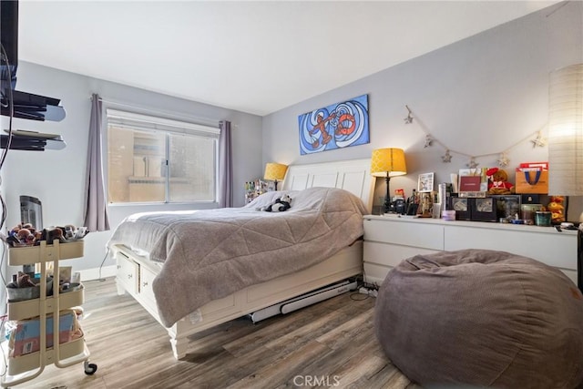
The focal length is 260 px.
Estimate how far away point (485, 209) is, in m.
2.123
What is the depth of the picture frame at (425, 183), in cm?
266.2
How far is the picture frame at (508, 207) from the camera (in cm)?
206.6
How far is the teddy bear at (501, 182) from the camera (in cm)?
217.8
